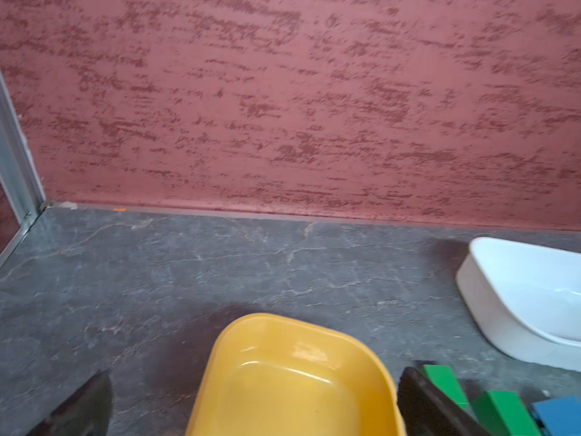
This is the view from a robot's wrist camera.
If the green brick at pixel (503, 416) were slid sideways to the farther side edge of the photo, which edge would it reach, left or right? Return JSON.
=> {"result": "left"}
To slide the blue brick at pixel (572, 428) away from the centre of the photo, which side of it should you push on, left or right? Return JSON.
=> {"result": "left"}
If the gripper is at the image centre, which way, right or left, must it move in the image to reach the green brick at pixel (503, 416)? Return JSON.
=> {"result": "right"}
